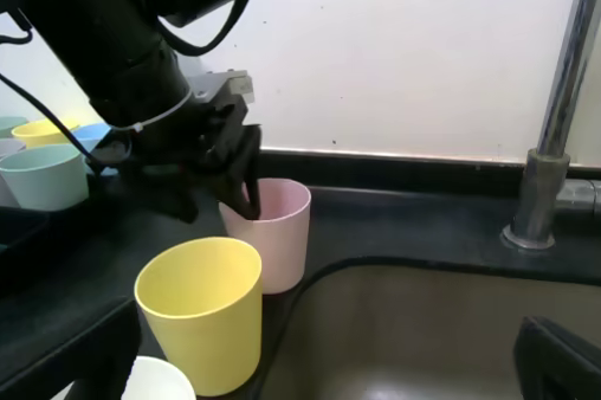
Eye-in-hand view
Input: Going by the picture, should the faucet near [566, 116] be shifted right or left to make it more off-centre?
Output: right
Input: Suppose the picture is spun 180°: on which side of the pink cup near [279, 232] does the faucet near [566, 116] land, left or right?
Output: left
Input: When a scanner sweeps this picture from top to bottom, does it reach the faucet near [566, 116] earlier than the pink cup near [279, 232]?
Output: yes
